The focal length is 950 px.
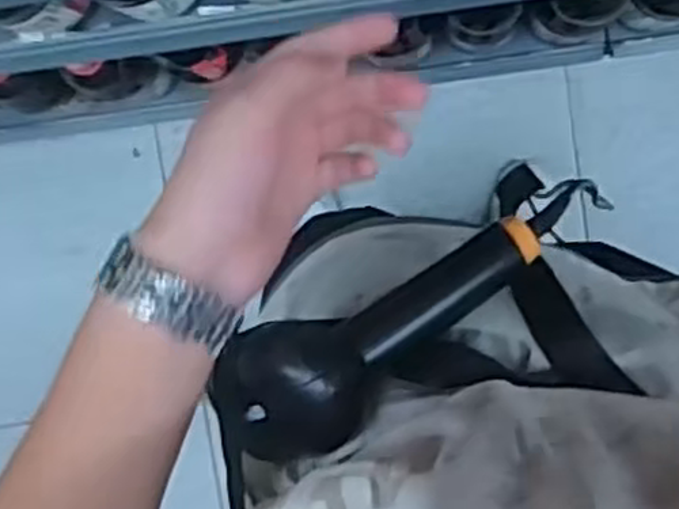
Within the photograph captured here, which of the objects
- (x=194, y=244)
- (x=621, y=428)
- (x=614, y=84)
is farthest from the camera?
(x=614, y=84)

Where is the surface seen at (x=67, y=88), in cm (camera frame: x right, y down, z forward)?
(-32.6, -19.9, 116.1)

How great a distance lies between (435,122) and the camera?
4.651 ft

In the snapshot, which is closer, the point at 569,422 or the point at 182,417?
the point at 569,422

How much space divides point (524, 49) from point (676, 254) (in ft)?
1.356

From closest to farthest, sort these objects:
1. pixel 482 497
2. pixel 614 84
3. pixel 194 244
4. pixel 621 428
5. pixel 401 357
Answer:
1. pixel 482 497
2. pixel 621 428
3. pixel 194 244
4. pixel 401 357
5. pixel 614 84

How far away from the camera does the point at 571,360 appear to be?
41.1 centimetres

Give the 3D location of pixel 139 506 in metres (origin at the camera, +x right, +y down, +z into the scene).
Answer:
(-0.084, 0.106, 0.407)

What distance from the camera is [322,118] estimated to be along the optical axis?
446 millimetres

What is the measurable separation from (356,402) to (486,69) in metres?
0.893

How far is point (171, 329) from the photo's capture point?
398mm

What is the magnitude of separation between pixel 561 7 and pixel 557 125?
378 mm

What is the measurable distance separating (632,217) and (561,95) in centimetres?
21.1

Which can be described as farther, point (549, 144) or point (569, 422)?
point (549, 144)

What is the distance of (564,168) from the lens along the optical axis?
4.563 ft

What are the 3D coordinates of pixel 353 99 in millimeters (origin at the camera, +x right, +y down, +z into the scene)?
(7, -72, 442)

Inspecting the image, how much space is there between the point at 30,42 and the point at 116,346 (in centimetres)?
58.4

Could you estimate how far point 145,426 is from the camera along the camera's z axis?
1.308ft

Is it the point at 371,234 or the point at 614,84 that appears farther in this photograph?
the point at 614,84

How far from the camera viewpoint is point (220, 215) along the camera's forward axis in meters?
0.397

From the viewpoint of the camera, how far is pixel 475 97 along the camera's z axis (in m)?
1.394

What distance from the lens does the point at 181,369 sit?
0.405 metres

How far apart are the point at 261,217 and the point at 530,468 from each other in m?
0.164
